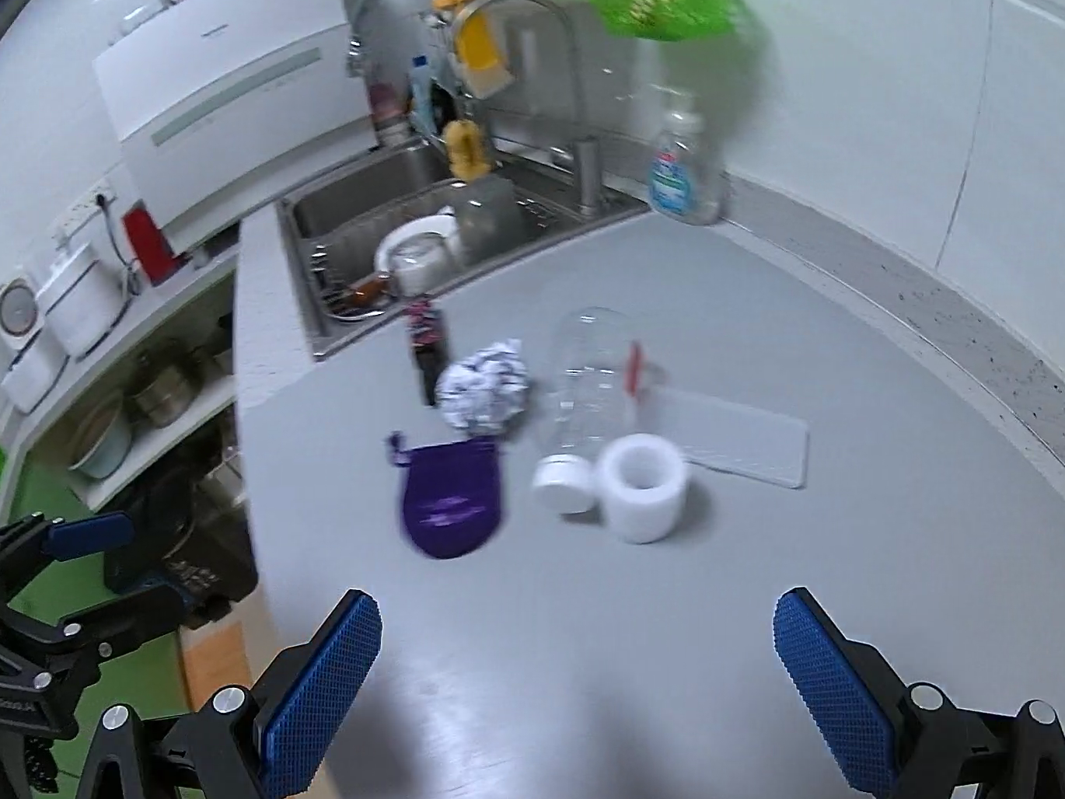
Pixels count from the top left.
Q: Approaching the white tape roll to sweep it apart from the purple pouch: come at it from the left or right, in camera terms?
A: Left.
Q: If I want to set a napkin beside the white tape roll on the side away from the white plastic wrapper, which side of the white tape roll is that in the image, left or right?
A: Right.
